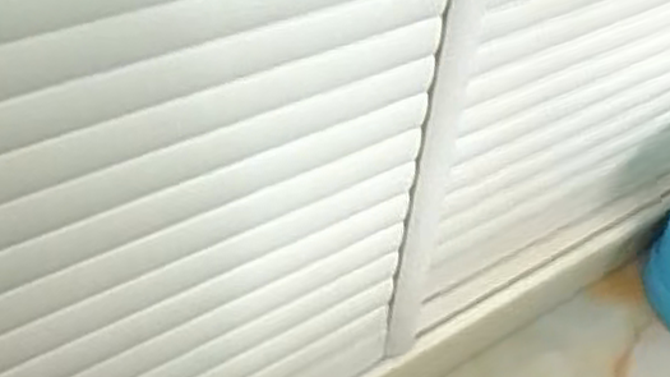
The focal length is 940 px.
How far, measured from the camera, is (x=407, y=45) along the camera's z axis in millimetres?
836

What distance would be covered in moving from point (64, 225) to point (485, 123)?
52.6 centimetres

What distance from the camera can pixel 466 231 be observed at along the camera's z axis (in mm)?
1178

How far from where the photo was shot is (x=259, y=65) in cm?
75.6

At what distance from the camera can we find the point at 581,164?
4.185ft

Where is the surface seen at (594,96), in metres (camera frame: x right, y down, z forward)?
(0.332, -0.118, 1.200)

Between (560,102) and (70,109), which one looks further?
(560,102)

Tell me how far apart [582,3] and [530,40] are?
0.087 m

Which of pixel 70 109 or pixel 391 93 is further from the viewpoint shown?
pixel 391 93

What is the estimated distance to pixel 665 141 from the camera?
1387 mm

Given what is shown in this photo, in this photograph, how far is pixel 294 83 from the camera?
2.565 ft

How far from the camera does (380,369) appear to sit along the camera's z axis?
1.099 m

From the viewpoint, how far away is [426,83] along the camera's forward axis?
894 millimetres

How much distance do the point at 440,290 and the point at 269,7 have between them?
562mm

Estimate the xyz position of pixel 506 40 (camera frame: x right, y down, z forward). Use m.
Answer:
(0.186, -0.161, 1.016)

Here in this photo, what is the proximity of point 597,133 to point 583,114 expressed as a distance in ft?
0.203

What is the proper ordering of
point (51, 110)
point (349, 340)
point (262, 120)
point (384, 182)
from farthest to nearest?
1. point (349, 340)
2. point (384, 182)
3. point (262, 120)
4. point (51, 110)

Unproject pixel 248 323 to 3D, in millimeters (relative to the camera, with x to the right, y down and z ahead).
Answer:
(-86, 134, 930)

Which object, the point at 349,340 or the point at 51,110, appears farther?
the point at 349,340

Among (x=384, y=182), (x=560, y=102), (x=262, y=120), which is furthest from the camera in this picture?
(x=560, y=102)

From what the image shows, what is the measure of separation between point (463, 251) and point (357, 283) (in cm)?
23.4

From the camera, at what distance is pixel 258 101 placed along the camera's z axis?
77.3 cm

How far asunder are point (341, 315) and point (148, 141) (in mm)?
374
